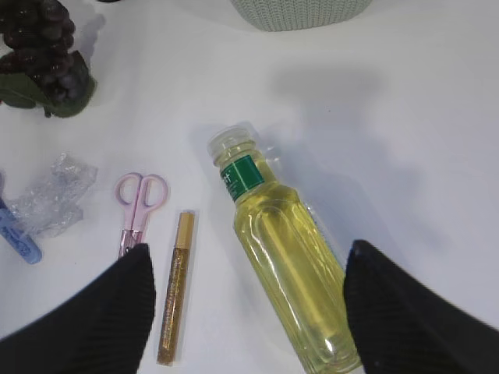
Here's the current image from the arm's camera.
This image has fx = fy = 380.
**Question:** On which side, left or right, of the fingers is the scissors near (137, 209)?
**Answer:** Left.

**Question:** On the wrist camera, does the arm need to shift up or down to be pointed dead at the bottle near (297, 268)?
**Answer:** Down.

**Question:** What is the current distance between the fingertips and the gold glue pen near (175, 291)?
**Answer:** 9.4 inches.

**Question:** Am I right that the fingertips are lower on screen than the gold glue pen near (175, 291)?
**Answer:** No.

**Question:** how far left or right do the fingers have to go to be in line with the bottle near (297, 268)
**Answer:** 1.5 inches right.

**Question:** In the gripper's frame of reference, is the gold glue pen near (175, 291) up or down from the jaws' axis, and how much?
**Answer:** 6.3 inches down.

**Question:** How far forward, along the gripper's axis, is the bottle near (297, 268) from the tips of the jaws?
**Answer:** 5.0 inches.

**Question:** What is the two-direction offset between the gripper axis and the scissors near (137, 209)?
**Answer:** 4.0 inches left, 4.3 inches down.

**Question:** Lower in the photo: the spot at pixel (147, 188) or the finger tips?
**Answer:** The finger tips.

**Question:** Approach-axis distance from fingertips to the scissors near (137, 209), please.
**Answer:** 8.7 inches.

